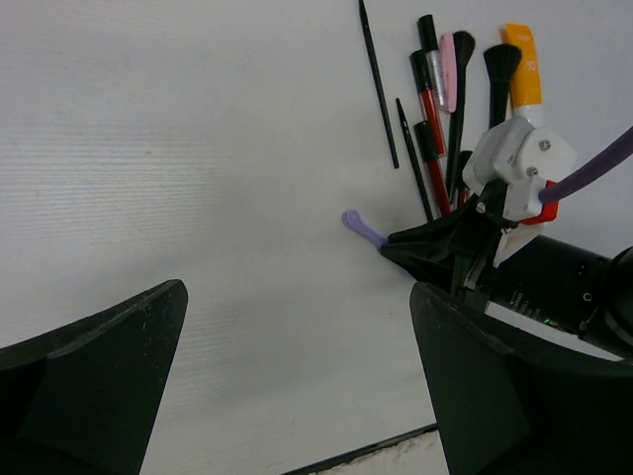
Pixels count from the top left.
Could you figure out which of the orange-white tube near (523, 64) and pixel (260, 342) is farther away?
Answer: orange-white tube near (523, 64)
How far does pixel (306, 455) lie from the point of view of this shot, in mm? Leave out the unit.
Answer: 333
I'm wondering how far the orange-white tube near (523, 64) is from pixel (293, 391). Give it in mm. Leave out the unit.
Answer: 409
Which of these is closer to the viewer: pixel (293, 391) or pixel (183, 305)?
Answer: pixel (183, 305)
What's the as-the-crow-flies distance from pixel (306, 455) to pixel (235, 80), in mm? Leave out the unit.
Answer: 317
